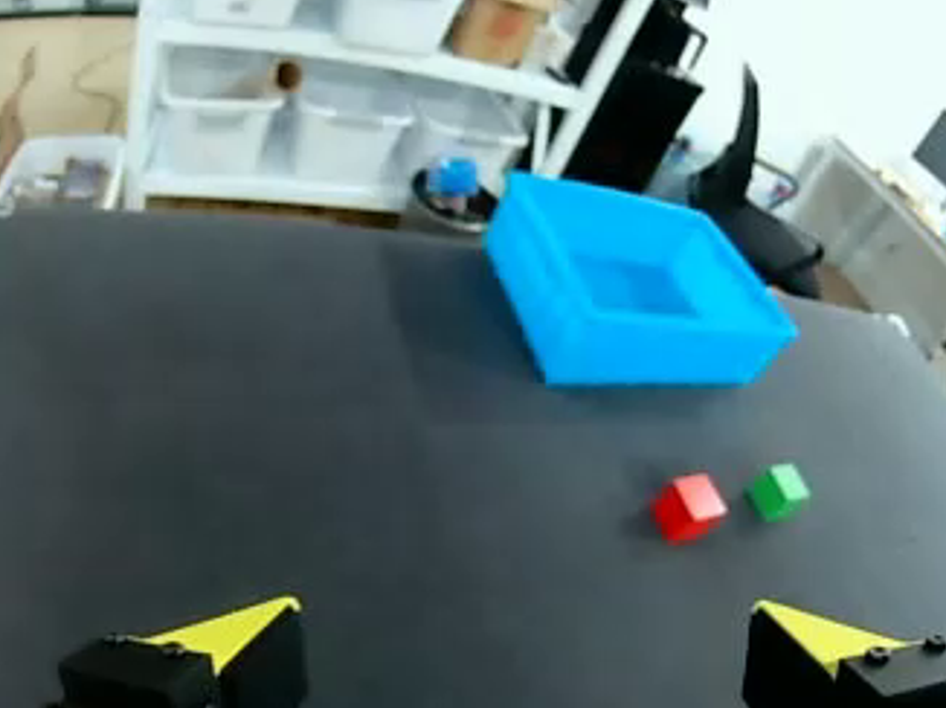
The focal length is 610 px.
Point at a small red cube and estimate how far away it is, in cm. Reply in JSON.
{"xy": [689, 503], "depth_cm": 36.2}
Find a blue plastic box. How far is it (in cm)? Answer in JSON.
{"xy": [631, 291], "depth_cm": 55.4}
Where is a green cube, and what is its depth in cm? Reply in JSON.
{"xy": [779, 488], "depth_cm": 41.4}
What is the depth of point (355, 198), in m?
1.514
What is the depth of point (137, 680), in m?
0.062
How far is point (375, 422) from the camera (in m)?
0.342
